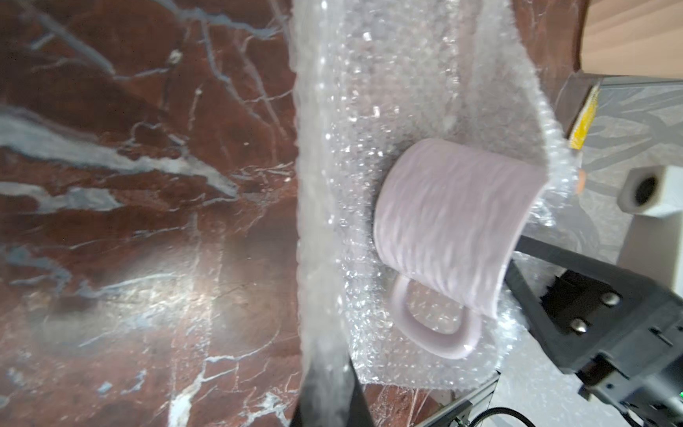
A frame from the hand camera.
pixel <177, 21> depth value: 9.4 centimetres
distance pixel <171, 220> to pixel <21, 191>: 4.3 centimetres
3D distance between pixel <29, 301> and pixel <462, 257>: 18.3 centimetres
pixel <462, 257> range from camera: 14.6 centimetres
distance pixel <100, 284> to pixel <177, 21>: 9.8 centimetres
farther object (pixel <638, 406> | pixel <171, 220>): Pixel <638, 406>
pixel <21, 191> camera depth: 7.9 centimetres
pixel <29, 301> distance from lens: 8.7 centimetres
